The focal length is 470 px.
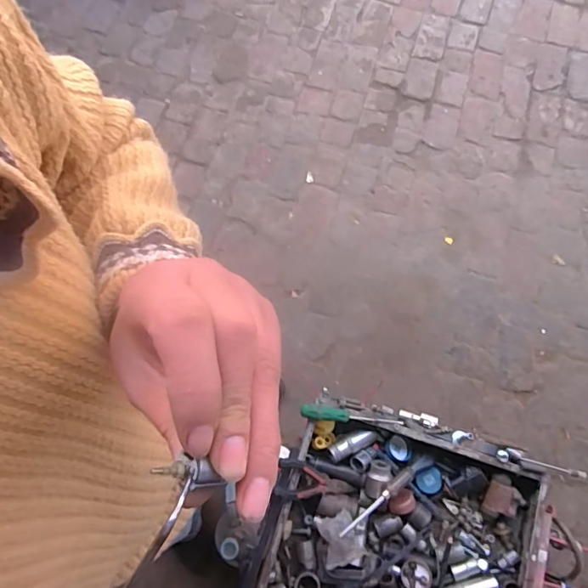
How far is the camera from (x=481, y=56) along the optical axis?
5.997 feet

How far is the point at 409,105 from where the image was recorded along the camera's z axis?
174.9 centimetres

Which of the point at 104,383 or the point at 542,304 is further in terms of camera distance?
the point at 542,304

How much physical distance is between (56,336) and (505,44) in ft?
6.93

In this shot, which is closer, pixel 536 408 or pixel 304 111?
pixel 536 408

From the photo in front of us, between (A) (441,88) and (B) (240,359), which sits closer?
(B) (240,359)

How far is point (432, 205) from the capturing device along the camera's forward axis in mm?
1626

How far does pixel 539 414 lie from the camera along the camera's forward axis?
1.36 metres

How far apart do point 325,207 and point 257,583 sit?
48.53 inches

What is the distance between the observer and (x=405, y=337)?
1.48 m

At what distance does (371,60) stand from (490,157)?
59.5 cm

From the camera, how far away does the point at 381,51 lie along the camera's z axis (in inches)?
71.88

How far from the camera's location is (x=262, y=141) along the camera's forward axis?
1.75 m

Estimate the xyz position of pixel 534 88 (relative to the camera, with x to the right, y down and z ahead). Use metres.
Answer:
(0.903, -0.769, 1.775)

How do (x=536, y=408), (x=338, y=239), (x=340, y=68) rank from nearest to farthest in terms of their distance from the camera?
(x=536, y=408)
(x=338, y=239)
(x=340, y=68)

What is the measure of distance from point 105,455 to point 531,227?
157.4 cm

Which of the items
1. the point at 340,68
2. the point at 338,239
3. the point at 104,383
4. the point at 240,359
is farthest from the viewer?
the point at 340,68

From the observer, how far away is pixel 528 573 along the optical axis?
0.61 metres

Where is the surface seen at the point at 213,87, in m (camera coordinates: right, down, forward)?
(-0.301, -0.774, 1.773)

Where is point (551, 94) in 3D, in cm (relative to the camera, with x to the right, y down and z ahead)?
(95.3, -73.8, 175.5)

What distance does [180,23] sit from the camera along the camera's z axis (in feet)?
6.17

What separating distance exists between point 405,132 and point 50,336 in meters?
1.70

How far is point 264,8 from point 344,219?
0.98 metres
